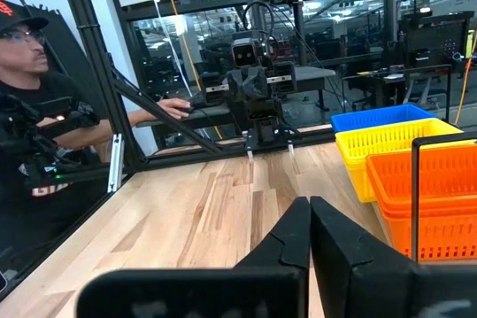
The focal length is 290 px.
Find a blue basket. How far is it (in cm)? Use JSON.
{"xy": [400, 113], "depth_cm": 53.4}
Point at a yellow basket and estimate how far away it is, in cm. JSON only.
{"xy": [385, 139], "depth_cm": 45.0}
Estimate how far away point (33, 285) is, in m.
0.377
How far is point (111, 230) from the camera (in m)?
0.488
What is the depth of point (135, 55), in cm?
335.8
